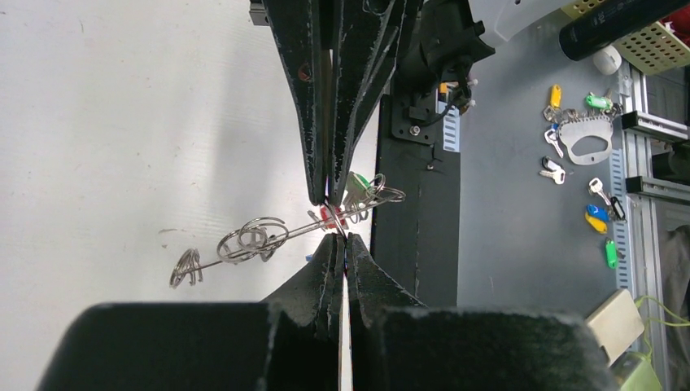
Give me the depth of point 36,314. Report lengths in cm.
32.2 centimetres
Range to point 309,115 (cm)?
13.1 centimetres
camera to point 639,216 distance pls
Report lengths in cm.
65.4 centimetres
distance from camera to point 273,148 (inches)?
16.6 inches
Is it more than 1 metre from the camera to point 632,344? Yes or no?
no
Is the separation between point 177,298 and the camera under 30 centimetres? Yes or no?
no
